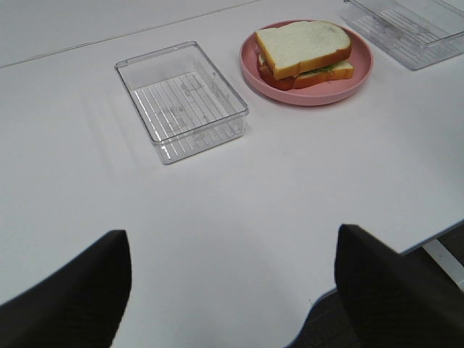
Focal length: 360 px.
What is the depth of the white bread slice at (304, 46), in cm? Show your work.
Physical span ~ 13.7 cm
Edges: (265, 55), (349, 36)
Span in pixels = sqrt((349 - 265)**2 + (55 - 36)**2) = 86 px
Depth = focal length * physical span / span in pixels = 360 * 13.7 / 86 = 57.3 cm
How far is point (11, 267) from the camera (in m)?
0.382
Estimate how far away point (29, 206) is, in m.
0.433
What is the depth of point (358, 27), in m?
0.665
